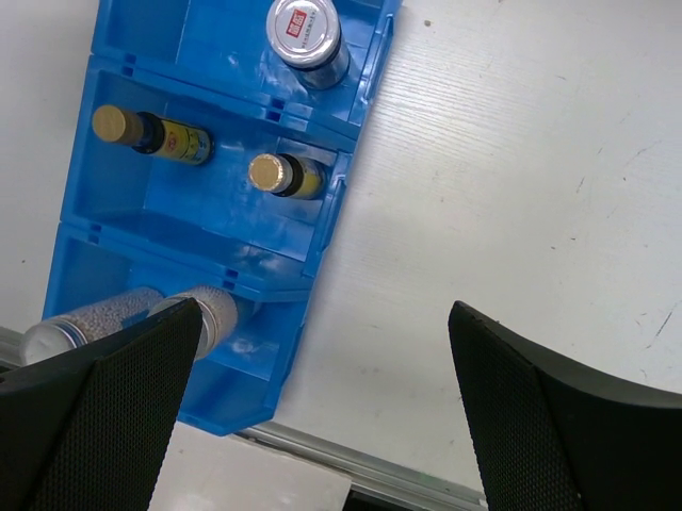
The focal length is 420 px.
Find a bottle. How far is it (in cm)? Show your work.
Location: (155, 135)
Opposite edges: (146, 153), (157, 118)
Size in the image = √((157 − 146)² + (153 − 118)²) = 37 px
True size ≈ 3.2 cm
Distance from the camera = focal length × true size ÷ size in the image = 420 × 3.2 ÷ 37 = 36.3 cm
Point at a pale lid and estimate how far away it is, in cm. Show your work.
Location: (304, 29)
Opposite edges: (268, 34), (340, 34)
Size in the image = 340 − 268 = 72 px
True size ≈ 6.1 cm
Distance from the camera = focal length × true size ÷ size in the image = 420 × 6.1 ÷ 72 = 35.6 cm
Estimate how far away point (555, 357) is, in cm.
9.1
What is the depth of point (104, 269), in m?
0.439
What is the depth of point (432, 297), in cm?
46.5
